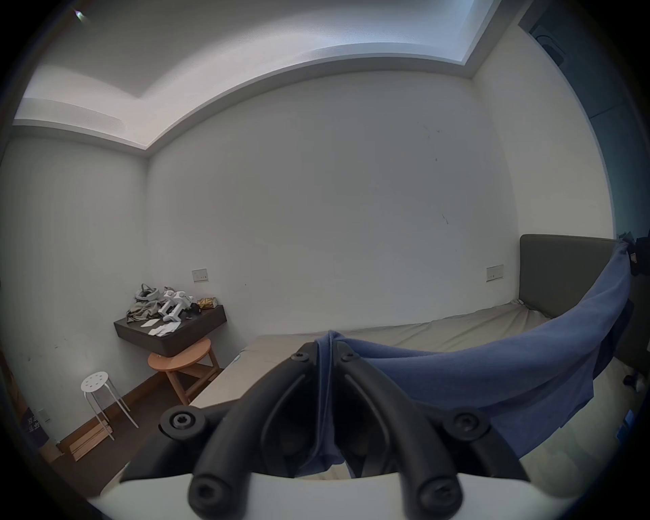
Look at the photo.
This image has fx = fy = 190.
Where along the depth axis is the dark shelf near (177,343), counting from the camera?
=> 0.839 m.
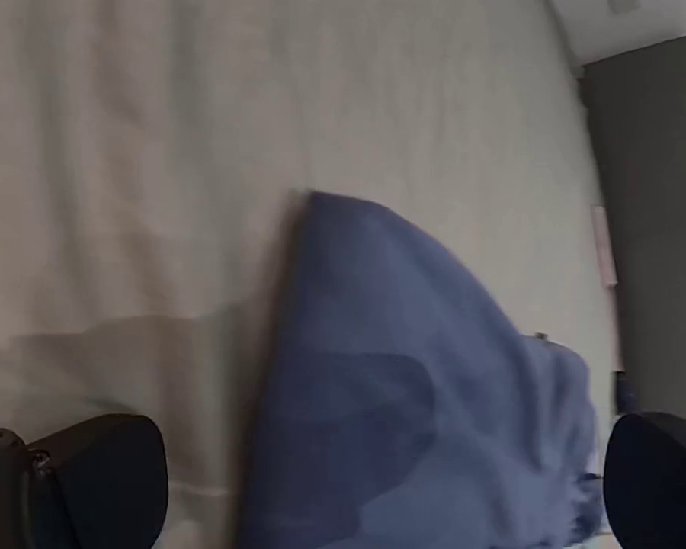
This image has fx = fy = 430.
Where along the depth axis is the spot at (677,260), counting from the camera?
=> 0.932 m.
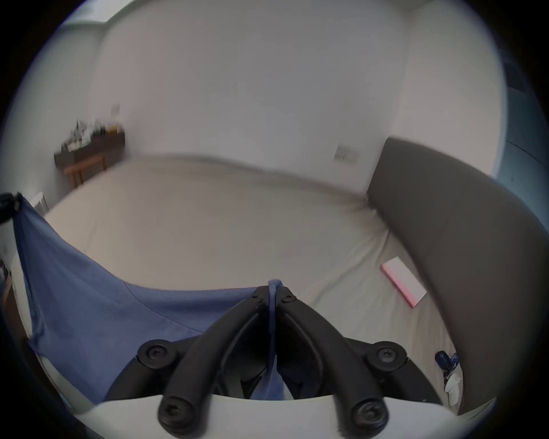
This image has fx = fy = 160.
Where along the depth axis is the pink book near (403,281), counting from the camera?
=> 0.466 m.
